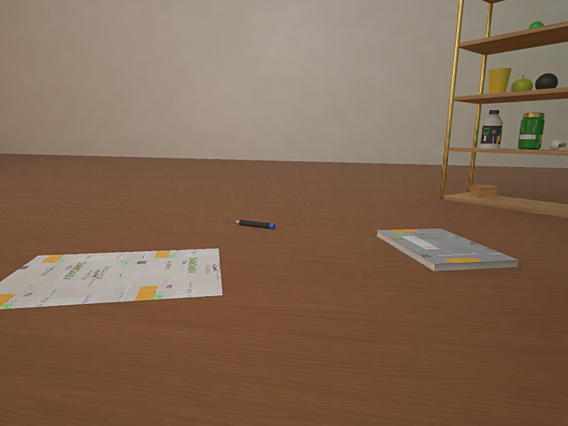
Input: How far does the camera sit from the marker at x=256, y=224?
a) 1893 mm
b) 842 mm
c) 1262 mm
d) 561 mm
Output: b) 842 mm
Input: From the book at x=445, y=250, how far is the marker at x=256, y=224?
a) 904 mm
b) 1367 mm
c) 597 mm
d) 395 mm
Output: d) 395 mm
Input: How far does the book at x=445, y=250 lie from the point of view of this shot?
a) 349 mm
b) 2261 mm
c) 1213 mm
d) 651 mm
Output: d) 651 mm
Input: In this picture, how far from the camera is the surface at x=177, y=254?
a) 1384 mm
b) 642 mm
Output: b) 642 mm
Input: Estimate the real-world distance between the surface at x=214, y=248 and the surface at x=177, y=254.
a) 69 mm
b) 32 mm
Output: a) 69 mm
